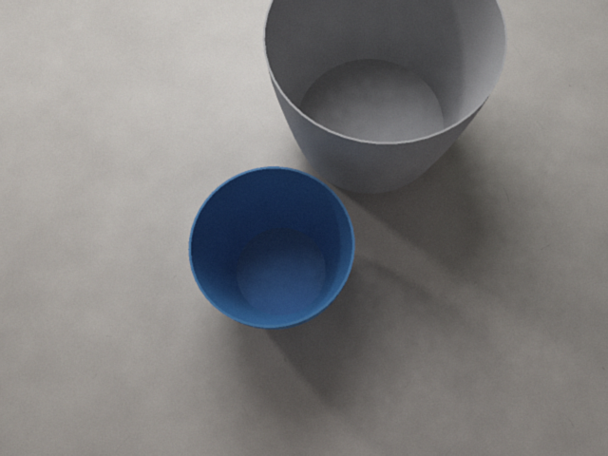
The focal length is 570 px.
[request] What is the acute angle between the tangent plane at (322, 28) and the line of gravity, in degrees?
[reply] approx. 8°
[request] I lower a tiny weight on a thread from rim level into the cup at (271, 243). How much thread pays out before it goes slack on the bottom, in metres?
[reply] approx. 0.069 m
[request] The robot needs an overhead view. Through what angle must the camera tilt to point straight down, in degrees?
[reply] approx. 17°
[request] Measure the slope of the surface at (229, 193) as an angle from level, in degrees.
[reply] approx. 86°
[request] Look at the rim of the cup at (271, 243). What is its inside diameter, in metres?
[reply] approx. 0.089 m
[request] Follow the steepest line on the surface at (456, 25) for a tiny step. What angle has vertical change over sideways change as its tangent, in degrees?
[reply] approx. 84°
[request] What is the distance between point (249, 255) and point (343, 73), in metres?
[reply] approx. 0.152 m
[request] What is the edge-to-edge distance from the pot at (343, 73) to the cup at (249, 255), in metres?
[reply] approx. 0.015 m
